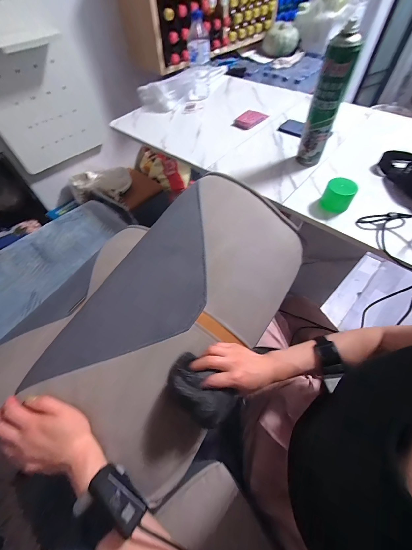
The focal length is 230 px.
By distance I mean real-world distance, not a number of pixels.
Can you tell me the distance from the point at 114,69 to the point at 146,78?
4.77 inches

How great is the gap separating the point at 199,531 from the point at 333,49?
0.850 m

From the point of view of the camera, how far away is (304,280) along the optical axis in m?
1.008

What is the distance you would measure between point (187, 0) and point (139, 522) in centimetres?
136.9

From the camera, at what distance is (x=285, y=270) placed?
55.8 cm

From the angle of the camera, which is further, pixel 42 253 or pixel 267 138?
pixel 42 253

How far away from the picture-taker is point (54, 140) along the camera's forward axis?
0.986 m

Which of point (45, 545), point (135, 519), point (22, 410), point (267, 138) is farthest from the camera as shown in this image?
point (267, 138)

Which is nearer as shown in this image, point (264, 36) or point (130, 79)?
point (130, 79)

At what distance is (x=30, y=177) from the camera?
3.345ft

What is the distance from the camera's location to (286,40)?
1.129m

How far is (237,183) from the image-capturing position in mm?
512

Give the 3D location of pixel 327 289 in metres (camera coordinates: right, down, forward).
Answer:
(0.534, 0.061, 1.005)

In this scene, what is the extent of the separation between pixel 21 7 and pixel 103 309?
3.307 feet

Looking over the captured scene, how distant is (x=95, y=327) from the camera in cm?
46.3

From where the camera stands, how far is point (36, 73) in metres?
0.809

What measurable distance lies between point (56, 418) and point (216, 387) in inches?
9.43

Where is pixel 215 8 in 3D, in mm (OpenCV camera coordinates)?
(40, -1089, 938)

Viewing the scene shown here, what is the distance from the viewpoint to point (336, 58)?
0.447 m

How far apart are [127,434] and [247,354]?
0.764 ft

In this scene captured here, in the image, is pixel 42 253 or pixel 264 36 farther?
pixel 264 36

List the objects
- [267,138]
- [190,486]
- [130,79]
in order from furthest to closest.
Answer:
1. [130,79]
2. [267,138]
3. [190,486]

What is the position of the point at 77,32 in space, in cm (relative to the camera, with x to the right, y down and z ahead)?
(-46.3, -87.5, 82.8)
